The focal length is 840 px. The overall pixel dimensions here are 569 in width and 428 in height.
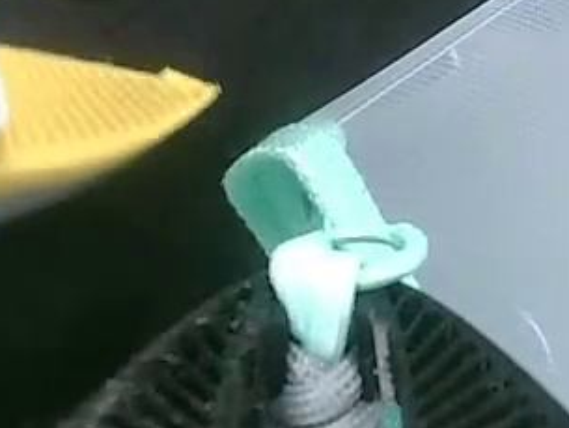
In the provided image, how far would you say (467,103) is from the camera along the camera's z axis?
9.71 inches

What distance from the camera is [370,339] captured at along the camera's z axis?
0.392 feet

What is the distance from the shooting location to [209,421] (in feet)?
0.320

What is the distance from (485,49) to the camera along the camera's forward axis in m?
0.252

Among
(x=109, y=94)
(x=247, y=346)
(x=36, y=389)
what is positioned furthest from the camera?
(x=36, y=389)

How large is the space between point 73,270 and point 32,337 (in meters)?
0.019

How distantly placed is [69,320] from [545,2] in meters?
0.168

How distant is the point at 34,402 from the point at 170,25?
0.106m

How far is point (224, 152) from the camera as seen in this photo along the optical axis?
0.240 m

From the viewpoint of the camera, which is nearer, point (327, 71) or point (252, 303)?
point (252, 303)

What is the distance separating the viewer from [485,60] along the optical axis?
25.1cm

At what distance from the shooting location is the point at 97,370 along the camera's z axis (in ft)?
0.751

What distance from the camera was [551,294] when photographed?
0.240 m

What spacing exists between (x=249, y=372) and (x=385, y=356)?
19 millimetres

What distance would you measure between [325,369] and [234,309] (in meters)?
0.015

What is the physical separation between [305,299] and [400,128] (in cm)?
13.4

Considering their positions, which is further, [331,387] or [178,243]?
[178,243]

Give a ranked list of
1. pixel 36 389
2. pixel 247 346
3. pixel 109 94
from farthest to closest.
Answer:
1. pixel 36 389
2. pixel 109 94
3. pixel 247 346

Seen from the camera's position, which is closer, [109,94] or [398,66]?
[109,94]

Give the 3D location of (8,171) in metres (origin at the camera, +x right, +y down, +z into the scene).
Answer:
(-0.038, -0.006, 0.125)

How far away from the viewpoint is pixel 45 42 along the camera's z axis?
0.779ft

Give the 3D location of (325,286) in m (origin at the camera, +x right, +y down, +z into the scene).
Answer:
(0.006, 0.010, 0.121)

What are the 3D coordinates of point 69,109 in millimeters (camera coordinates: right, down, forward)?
(-34, -17, 140)
